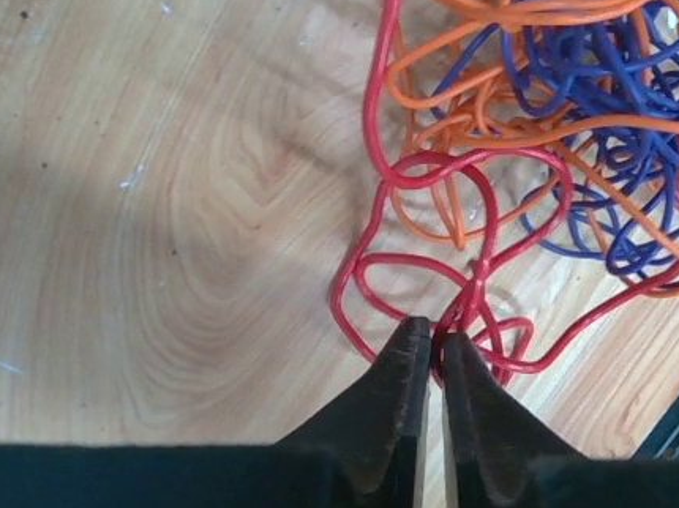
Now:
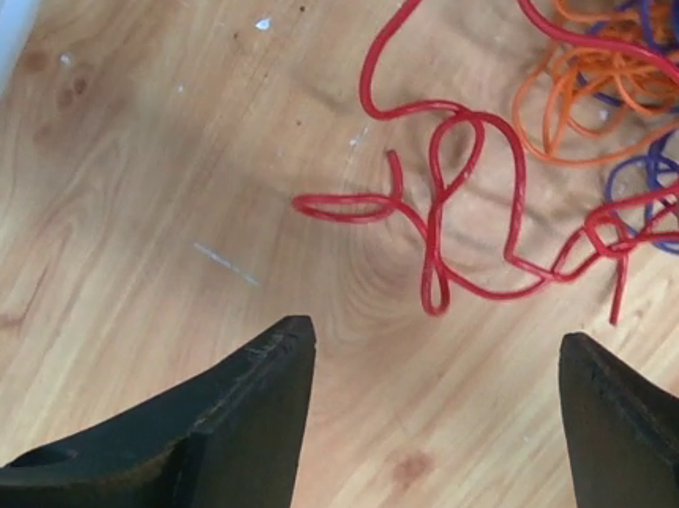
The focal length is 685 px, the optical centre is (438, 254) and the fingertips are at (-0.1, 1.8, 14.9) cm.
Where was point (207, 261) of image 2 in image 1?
out of view
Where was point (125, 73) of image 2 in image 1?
out of view
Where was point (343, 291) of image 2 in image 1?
[139, 366]
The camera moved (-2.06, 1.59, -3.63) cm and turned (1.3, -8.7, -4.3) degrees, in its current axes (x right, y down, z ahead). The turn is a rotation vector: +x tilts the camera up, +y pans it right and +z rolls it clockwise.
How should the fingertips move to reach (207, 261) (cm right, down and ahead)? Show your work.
In image 1: out of view, so can't triangulate
Estimated depth ≈ 20.5 cm
Right of the camera = (x − centre x) × depth / focal length = (207 − 438) × 20.5 / 685 = -6.9 cm
Down from the camera = (y − centre y) × depth / focal length = (261 − 254) × 20.5 / 685 = 0.2 cm
Offset = (right, down, depth) − fingertips = (-6.9, 0.2, 20.5) − (-0.1, 1.8, 14.9) = (-6.8, -1.6, 5.6) cm
Would closing now pinch that exact spot? no
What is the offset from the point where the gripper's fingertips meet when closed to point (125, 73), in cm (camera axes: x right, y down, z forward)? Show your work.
In image 1: out of view, so can't triangulate
Estimated depth ≈ 17.9 cm
Right of the camera = (x − centre x) × depth / focal length = (125 − 438) × 17.9 / 685 = -8.2 cm
Down from the camera = (y − centre y) × depth / focal length = (73 − 254) × 17.9 / 685 = -4.7 cm
Offset = (right, down, depth) − fingertips = (-8.2, -4.7, 17.9) − (-0.1, 1.8, 14.9) = (-8.1, -6.5, 3.0) cm
Would closing now pinch that exact spot? no
